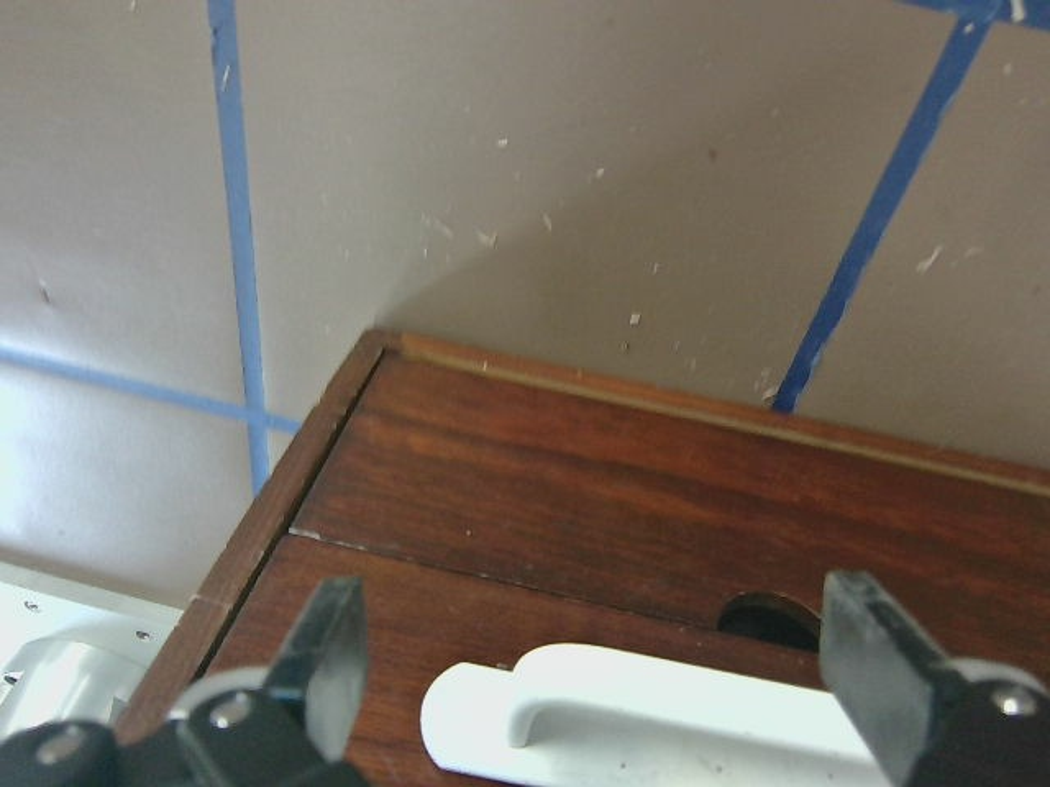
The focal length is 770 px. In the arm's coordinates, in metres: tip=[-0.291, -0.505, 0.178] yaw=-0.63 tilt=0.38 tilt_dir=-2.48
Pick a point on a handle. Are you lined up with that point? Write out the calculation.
Handle: at (657, 720)
Where the gripper would land: (620, 261)
Error right in the picture ≈ 0.016 m
Error up in the picture ≈ -0.045 m
Picture right, in the arm's axes = (cos(yaw), sin(yaw)) = (cos(-0.63), sin(-0.63)) = (0.808, -0.589)
Picture up, in the arm's axes = (-sin(yaw), cos(yaw)) = (0.589, 0.808)
Move = error right · picture right + error up · picture up = 0.016 · (0.808, -0.589) + (-0.045) · (0.589, 0.808) = (-0.014, -0.046) m
Target = tip + move = (-0.291, -0.505) + (-0.014, -0.046) = (-0.305, -0.551) m
Length of the move = √((-0.014)² + (-0.046)²) = 0.048 m
Lined up (within 0.02 m)? 0.048 ≥ 0.02, so no
